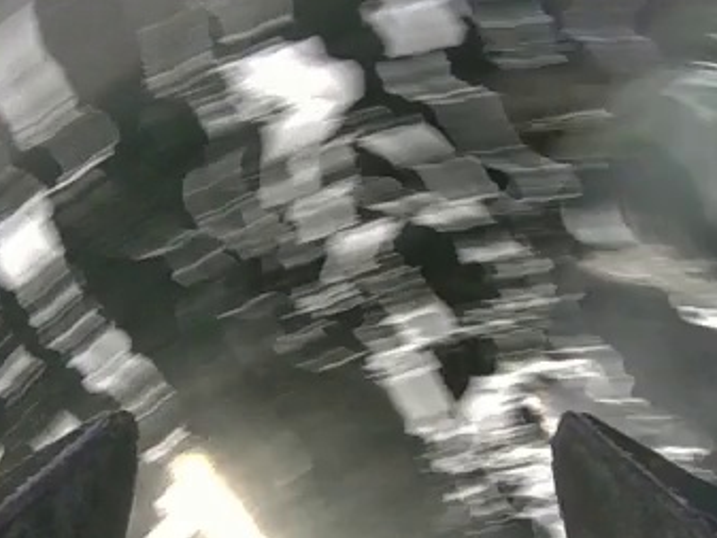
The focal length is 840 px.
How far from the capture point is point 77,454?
12.0 centimetres

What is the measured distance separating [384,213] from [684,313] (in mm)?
116

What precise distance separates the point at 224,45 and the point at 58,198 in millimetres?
89

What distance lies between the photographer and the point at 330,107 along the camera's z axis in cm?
31.8

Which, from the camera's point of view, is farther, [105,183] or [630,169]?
[105,183]

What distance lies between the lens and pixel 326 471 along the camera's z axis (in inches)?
12.67

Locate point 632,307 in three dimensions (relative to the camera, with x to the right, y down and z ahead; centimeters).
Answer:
(10.1, 1.4, 30.7)

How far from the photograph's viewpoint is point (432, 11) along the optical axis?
1.027ft

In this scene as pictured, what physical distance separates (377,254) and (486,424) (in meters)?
0.077

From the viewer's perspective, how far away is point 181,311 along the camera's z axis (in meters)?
0.327

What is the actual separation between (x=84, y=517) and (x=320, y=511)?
0.699 ft

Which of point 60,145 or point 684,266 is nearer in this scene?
point 684,266

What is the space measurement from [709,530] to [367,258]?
9.22 inches

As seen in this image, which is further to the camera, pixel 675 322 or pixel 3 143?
pixel 3 143

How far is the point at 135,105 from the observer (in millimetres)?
328

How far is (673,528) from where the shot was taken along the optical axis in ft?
0.308

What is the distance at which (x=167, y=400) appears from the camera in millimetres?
329

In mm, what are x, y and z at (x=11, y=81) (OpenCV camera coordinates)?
(-137, -74, 333)

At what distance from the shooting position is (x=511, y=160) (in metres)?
0.311

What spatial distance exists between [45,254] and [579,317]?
210mm

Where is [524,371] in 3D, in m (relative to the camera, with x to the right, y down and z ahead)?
(0.062, 0.039, 0.312)
